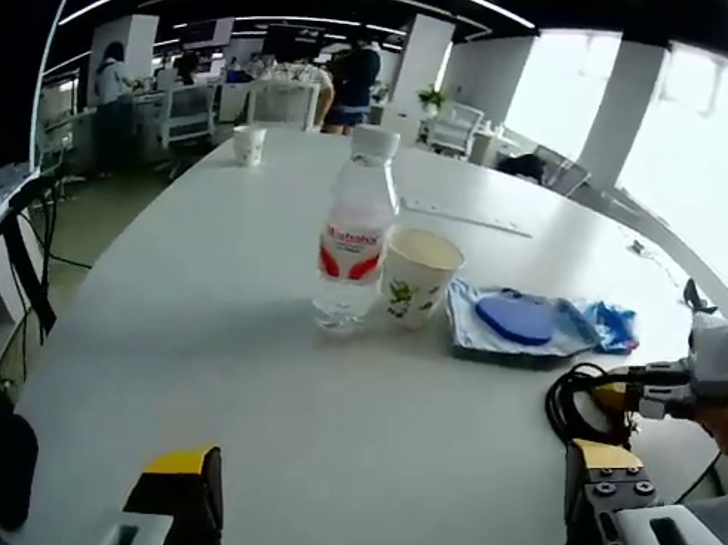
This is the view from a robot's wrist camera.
Q1. Tell me how wide the plastic bottle is. (in cm) Number only.
A1. 4.3

Q2. I'm trying to tell which is farther from the camera, the plastic bottle or the paper cup near column 249, row 136.
A2. paper cup

